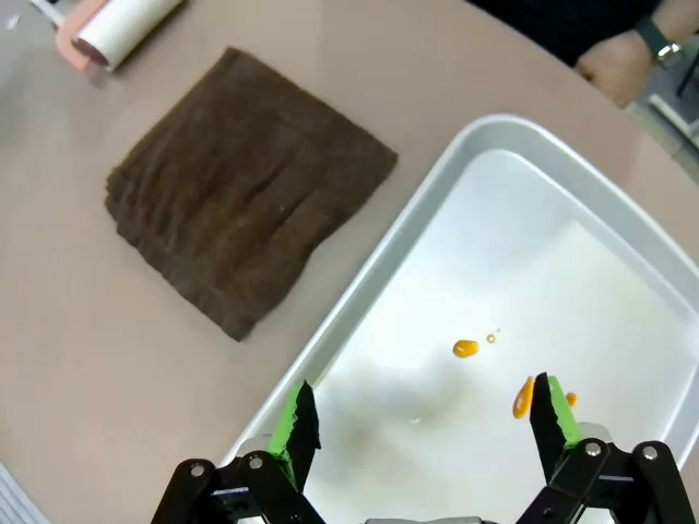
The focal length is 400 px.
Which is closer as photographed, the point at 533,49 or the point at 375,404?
the point at 375,404

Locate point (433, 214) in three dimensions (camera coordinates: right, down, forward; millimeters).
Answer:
(58, -38, 251)

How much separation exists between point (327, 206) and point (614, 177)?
226 millimetres

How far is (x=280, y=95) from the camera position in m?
0.265

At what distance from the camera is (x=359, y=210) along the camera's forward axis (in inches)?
10.02

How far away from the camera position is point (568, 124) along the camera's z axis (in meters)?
0.265

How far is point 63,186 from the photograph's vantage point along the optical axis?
0.266 metres

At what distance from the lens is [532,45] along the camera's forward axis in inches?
10.99

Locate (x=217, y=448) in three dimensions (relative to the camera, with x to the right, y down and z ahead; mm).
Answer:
(-81, 112, 233)

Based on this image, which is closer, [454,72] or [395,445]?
[395,445]

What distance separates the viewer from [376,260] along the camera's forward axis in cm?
22.6

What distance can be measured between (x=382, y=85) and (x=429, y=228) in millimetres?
115

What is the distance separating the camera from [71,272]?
25.4 cm

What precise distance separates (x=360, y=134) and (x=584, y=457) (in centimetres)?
23.4

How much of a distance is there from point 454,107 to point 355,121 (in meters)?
0.075

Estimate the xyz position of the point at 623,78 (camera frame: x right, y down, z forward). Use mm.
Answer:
(298, -209, 313)

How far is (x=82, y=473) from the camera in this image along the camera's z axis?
230 millimetres

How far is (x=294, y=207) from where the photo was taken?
0.251m

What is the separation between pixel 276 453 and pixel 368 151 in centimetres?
21.0

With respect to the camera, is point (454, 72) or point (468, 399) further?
point (454, 72)

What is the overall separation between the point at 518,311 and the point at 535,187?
90mm
